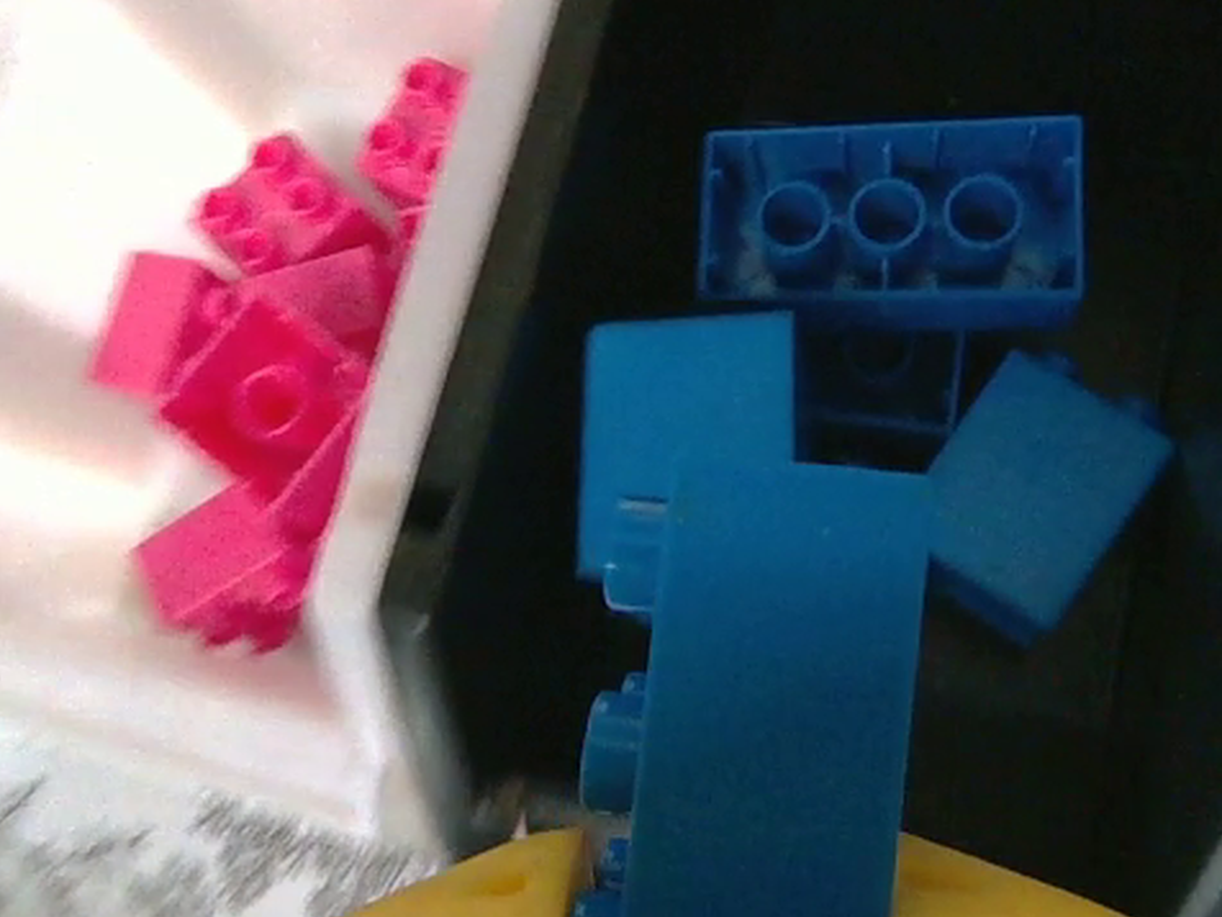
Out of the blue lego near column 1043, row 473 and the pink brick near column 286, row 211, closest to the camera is the blue lego.
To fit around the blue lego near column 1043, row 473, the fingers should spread 3 centimetres.
